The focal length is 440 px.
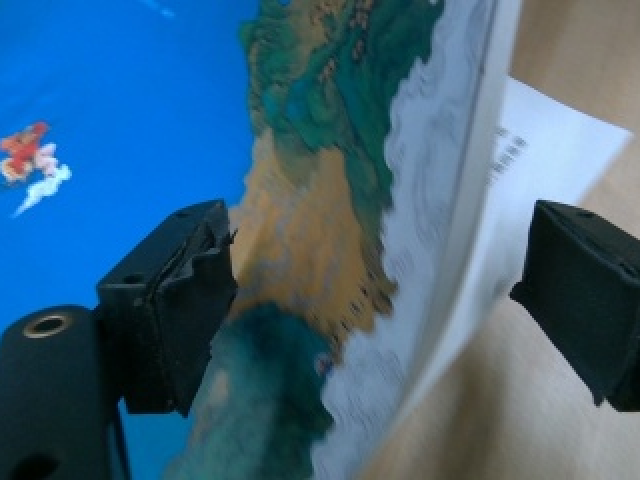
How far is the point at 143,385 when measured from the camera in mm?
73

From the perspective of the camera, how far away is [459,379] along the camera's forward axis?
119mm

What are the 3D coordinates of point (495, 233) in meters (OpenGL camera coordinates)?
(0.056, 0.002, -0.136)

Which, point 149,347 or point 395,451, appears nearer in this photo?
point 149,347

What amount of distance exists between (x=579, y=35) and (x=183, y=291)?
180mm

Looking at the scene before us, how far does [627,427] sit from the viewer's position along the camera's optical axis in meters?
0.107

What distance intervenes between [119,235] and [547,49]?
6.80 inches

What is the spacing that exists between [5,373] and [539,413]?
0.383 ft

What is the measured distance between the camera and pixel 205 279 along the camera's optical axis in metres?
0.086

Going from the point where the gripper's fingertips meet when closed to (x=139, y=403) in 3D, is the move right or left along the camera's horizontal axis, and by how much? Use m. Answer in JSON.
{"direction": "left", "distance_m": 0.042}

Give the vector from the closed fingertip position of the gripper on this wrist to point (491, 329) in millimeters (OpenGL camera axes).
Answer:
(38, -31, -17)

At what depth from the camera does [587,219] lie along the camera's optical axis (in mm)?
82

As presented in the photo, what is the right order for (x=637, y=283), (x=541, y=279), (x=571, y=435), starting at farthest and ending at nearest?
(x=571, y=435), (x=541, y=279), (x=637, y=283)

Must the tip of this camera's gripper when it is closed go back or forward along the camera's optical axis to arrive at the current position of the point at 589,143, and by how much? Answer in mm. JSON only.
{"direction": "forward", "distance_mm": 37}

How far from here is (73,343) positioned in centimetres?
6.4

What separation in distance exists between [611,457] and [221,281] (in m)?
0.106

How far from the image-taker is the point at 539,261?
0.089 metres

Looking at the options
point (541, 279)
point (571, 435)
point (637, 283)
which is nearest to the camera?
point (637, 283)

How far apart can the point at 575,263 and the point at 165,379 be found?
75 mm

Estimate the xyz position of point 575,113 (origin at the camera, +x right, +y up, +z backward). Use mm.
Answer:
(92, 46, -150)

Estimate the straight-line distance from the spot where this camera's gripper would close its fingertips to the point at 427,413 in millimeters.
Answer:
56

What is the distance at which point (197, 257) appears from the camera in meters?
0.085

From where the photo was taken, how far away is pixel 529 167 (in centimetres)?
14.4

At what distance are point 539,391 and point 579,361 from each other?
1.67 inches

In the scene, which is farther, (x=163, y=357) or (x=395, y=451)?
(x=395, y=451)

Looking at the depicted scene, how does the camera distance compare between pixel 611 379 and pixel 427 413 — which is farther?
pixel 427 413

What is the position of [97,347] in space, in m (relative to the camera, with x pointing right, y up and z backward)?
(-0.032, -0.015, -0.064)
